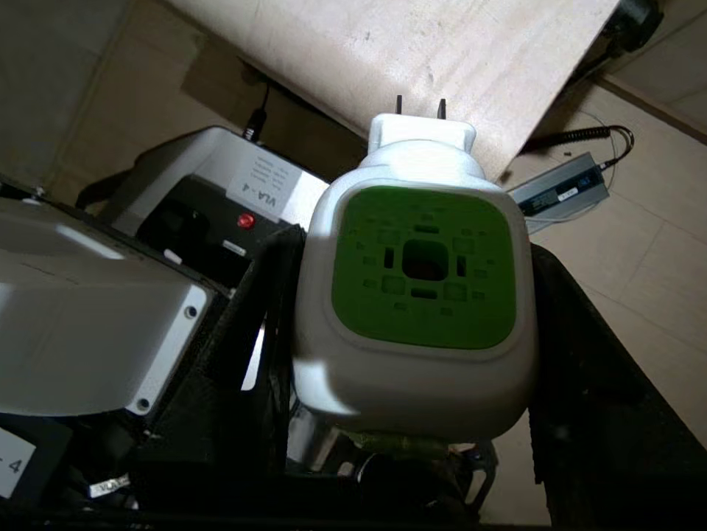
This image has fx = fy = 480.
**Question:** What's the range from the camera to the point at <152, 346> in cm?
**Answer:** 38.7 cm

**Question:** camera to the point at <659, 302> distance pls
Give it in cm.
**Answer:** 99.6 cm

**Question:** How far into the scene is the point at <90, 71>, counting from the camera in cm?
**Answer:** 104.8 cm

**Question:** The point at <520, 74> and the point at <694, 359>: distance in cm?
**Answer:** 100.3 cm

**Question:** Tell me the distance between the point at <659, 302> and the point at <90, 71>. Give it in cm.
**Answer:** 132.4 cm

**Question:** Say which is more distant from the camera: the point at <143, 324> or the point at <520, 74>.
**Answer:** the point at <143, 324>

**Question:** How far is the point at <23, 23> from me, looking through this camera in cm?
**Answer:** 105.5 cm

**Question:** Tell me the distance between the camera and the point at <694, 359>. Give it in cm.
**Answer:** 99.3 cm

